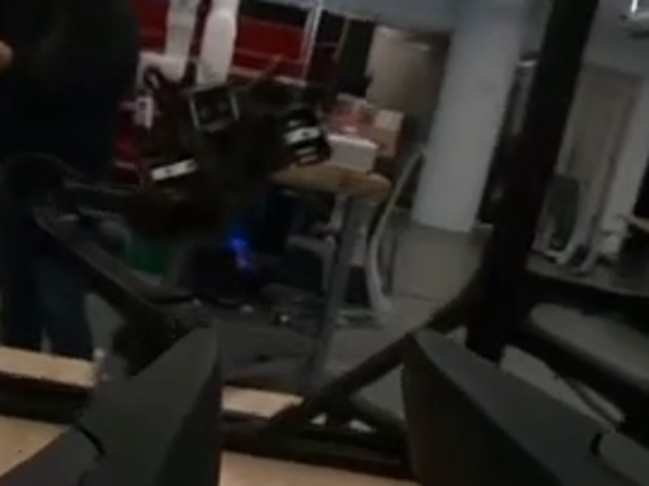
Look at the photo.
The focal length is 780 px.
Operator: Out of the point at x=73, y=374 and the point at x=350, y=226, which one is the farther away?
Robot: The point at x=350, y=226
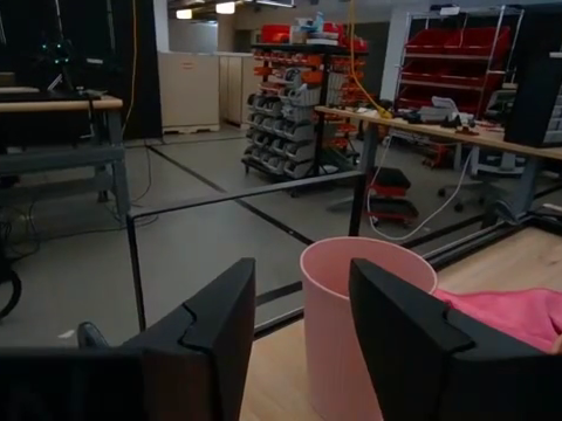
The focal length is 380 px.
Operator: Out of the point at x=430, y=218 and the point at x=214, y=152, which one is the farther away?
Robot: The point at x=214, y=152
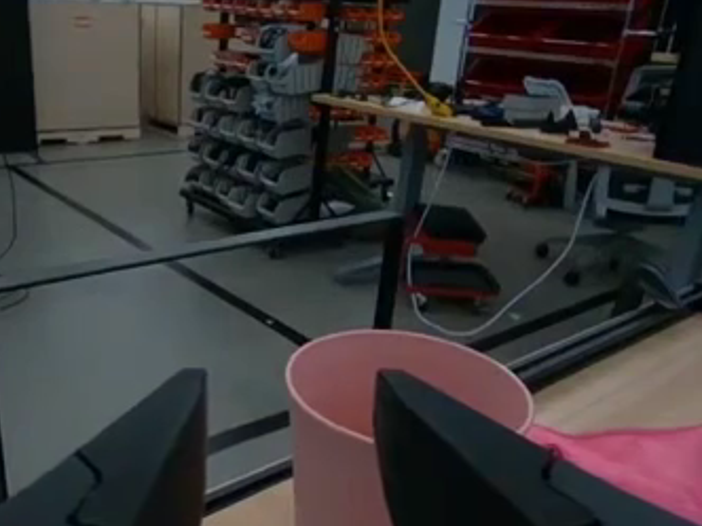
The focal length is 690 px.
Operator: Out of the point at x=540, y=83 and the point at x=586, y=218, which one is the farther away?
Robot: The point at x=586, y=218
